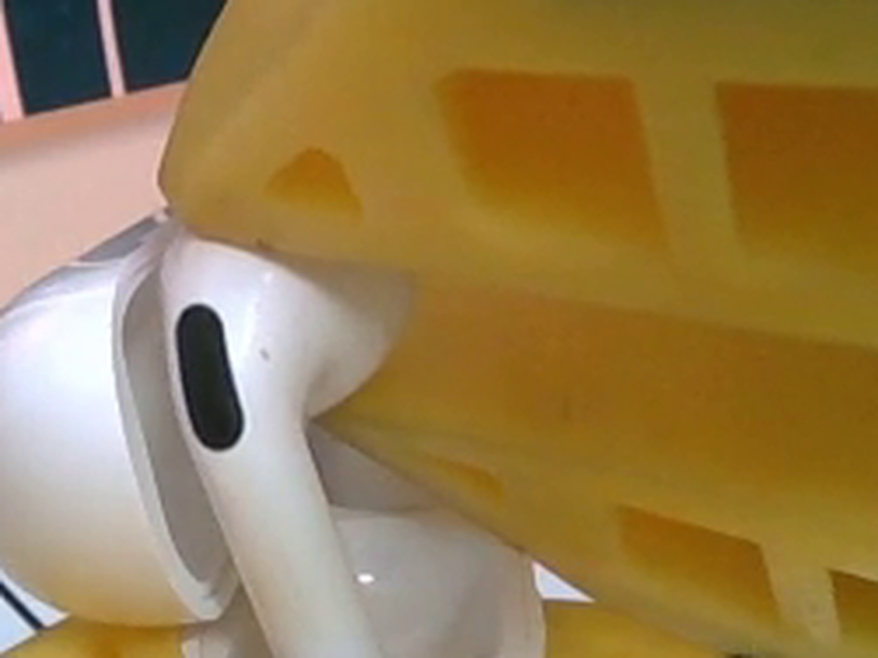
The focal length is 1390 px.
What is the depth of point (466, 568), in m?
0.085
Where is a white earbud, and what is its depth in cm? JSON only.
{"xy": [271, 341], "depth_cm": 7.5}
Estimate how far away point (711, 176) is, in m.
0.056
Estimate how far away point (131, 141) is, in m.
0.654
